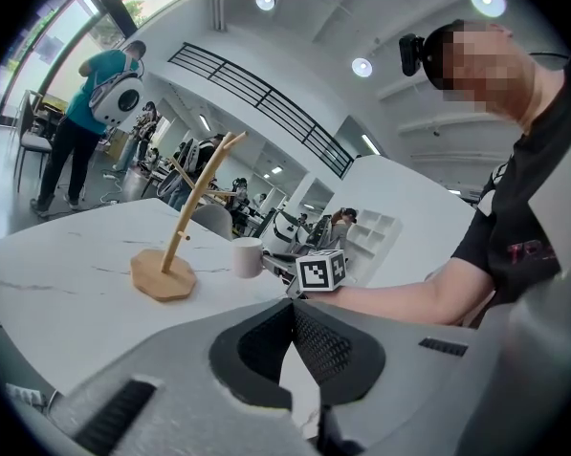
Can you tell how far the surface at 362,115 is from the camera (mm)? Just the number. 3309
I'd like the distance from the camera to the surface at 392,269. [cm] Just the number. 169.5
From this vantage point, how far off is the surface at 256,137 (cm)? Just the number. 341.9
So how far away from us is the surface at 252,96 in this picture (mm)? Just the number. 2815
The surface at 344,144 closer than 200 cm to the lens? no
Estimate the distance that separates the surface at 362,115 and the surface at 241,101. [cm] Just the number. 338.7
